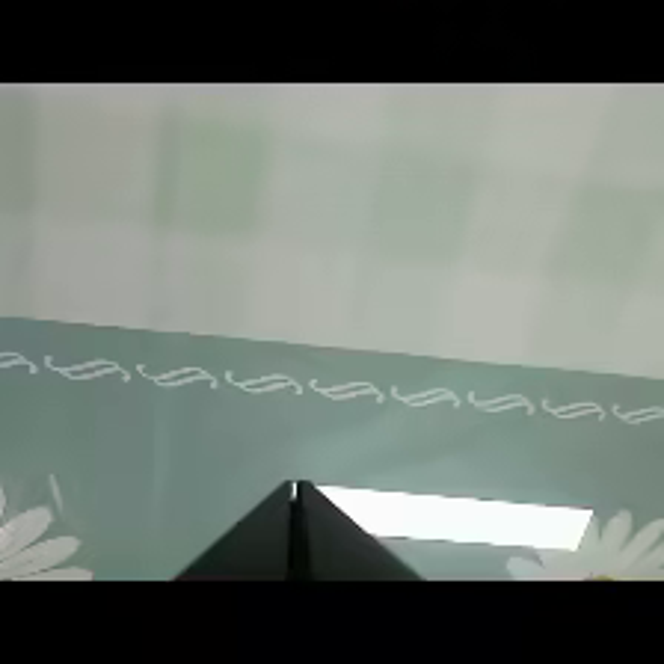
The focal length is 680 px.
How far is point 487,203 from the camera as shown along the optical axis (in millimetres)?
274

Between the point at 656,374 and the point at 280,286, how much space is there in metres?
0.19

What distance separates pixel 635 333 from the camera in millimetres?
313

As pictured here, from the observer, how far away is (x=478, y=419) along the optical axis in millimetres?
319

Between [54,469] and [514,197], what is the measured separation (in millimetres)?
226

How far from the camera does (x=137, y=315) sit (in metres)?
0.27

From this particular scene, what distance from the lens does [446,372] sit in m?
0.30

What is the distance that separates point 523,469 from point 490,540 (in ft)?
0.15

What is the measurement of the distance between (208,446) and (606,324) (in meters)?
0.19

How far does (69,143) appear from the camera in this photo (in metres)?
0.24

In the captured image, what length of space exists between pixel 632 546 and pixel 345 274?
22.7 centimetres

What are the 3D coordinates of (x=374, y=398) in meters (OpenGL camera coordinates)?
(0.039, -0.013, -0.305)

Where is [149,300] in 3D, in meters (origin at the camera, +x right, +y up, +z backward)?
(-0.055, 0.027, -0.271)

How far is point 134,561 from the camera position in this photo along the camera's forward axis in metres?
0.33

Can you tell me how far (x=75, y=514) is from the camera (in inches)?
12.27

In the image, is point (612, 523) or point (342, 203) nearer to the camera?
point (342, 203)

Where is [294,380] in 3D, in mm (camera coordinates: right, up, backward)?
(3, -5, -296)

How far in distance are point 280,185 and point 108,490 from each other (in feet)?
0.51

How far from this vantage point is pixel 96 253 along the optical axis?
26.0 centimetres
